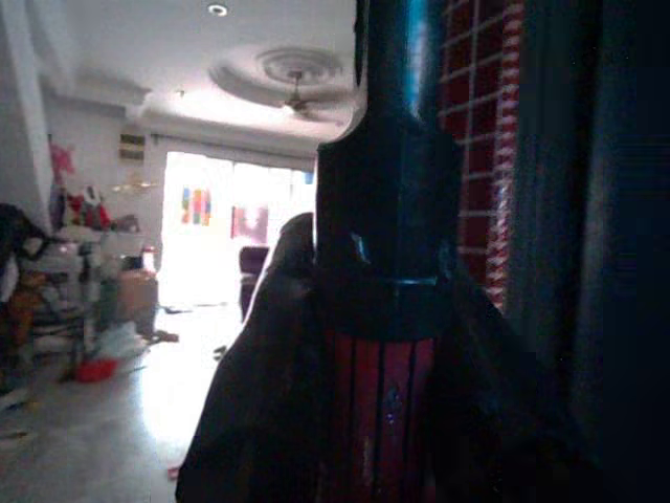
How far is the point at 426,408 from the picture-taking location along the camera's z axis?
0.064m

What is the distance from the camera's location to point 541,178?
55.2cm

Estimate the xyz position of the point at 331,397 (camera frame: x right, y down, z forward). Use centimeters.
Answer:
(-0.1, 2.2, 6.5)

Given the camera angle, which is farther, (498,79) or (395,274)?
(498,79)

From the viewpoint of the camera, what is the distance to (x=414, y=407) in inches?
2.48

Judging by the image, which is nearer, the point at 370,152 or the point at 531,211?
the point at 370,152

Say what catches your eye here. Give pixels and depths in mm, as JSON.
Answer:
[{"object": "red handle", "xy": [379, 420], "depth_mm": 63}]

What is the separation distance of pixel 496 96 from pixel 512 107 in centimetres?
2.4

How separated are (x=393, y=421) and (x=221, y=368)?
1.05 inches

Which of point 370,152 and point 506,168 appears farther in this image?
point 506,168

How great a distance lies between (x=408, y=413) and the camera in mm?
63

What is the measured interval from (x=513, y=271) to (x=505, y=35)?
0.297 metres

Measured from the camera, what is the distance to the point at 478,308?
7.0 cm

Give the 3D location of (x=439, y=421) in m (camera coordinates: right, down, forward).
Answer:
(0.015, 0.025, 0.063)

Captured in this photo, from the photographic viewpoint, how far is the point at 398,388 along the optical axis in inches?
2.43

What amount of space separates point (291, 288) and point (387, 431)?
2.6cm

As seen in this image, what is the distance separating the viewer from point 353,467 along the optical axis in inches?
2.58

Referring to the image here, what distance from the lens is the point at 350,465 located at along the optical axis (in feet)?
0.216
